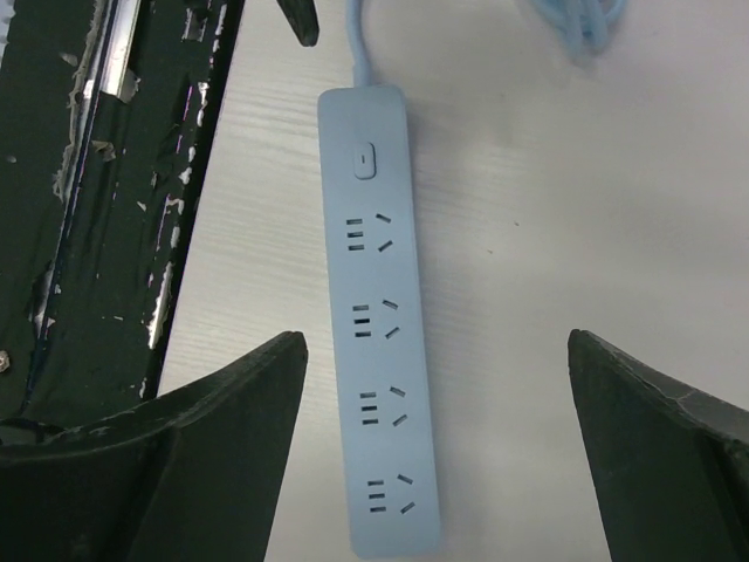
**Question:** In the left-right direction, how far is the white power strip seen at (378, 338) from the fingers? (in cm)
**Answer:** Left: 2.8 cm.

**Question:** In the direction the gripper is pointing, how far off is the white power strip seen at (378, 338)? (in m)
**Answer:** 0.051 m.

